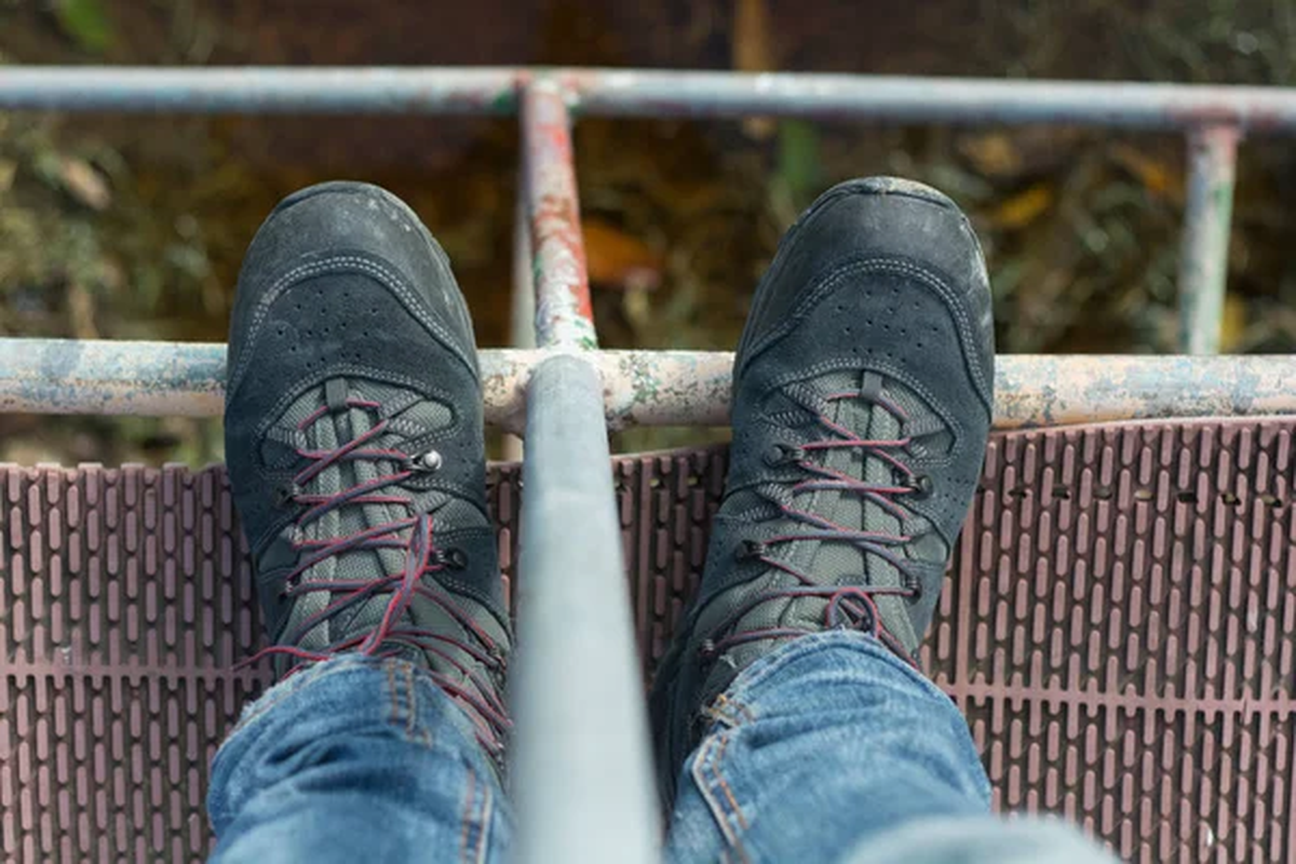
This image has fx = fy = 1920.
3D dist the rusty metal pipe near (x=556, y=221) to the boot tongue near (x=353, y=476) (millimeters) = 148
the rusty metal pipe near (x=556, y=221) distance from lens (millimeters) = 870
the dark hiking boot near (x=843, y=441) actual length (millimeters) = 293
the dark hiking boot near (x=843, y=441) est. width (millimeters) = 112
